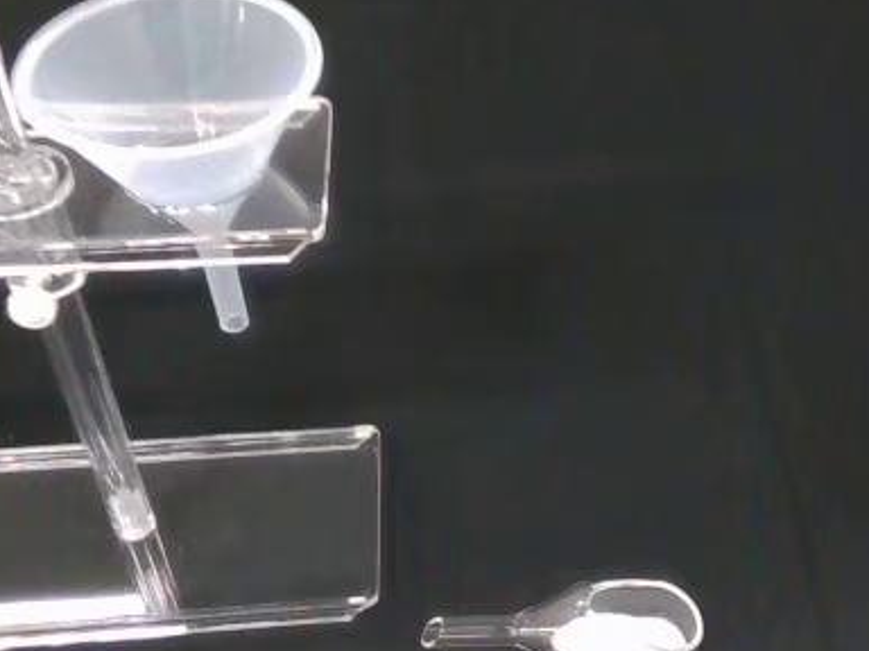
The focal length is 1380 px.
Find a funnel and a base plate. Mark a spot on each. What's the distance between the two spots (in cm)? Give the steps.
Funnel: pixel (177, 87), depth: about 44.9 cm
Base plate: pixel (277, 525), depth: about 57.3 cm
Offset in the image plane: about 15.8 cm
Depth offset = 57.3 - 44.9 = 12.4 cm
Distance = sqrt(offset in the image plane^2 + depth offset^2) = sqrt(15.8^2 + 12.4^2) = 20.1 cm
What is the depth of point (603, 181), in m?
0.745
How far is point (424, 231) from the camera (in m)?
0.714
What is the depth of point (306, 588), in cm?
55.1
